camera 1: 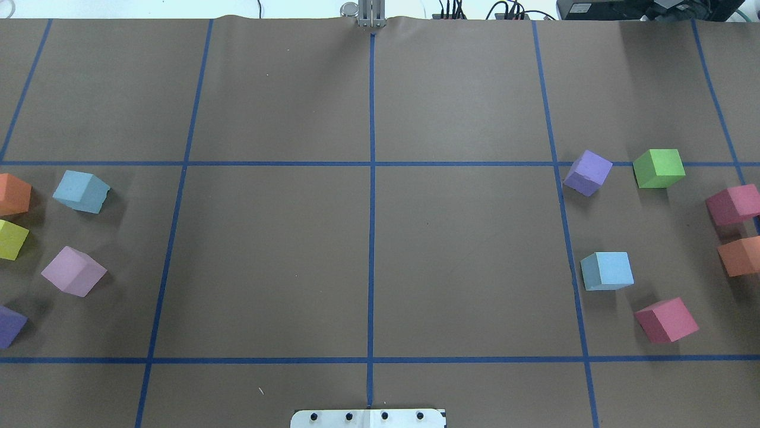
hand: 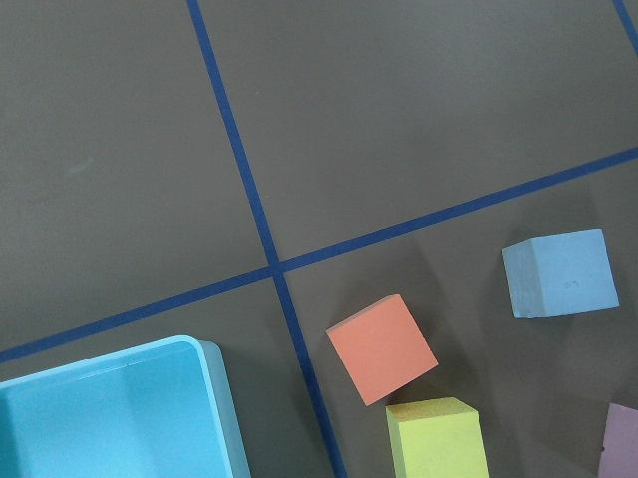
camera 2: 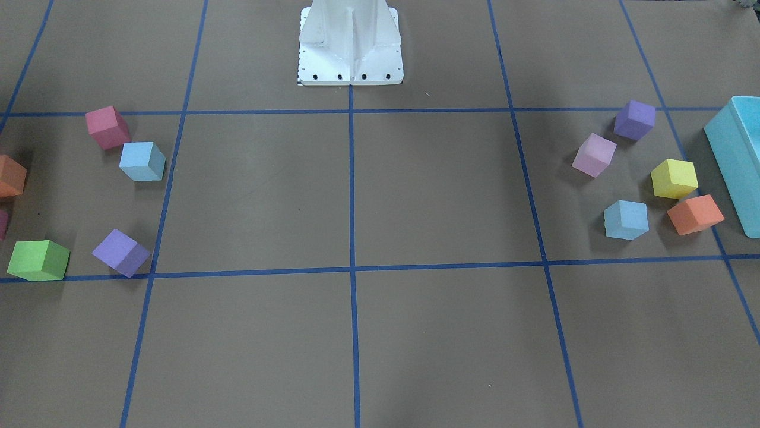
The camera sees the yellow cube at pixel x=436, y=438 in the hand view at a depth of 33.2 centimetres.
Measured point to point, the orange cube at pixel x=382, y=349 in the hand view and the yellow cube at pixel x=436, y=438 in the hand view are 7.3 centimetres apart.
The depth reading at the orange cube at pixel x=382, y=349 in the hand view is 34.4 centimetres.
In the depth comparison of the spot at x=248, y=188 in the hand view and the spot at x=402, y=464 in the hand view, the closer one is the spot at x=402, y=464 in the hand view.
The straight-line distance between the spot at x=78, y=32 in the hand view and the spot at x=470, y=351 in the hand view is 46.4 centimetres.
